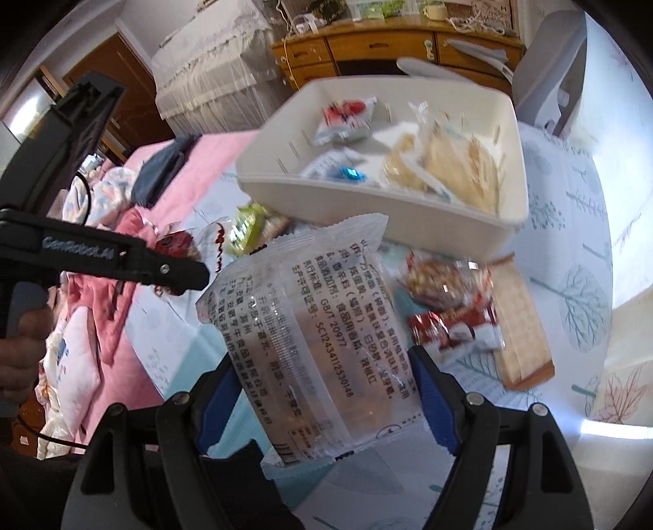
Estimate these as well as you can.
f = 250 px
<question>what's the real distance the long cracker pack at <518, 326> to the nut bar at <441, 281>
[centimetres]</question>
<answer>Around 8.9cm, point to point.</answer>
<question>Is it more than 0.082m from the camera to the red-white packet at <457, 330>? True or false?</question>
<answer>True.</answer>
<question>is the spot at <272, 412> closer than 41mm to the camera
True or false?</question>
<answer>False.</answer>
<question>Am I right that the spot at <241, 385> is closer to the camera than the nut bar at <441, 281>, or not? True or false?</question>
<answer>True.</answer>
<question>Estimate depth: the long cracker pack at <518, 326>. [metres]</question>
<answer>About 0.175m.</answer>
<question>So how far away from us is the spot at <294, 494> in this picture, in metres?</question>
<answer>It's about 0.183m away.</answer>
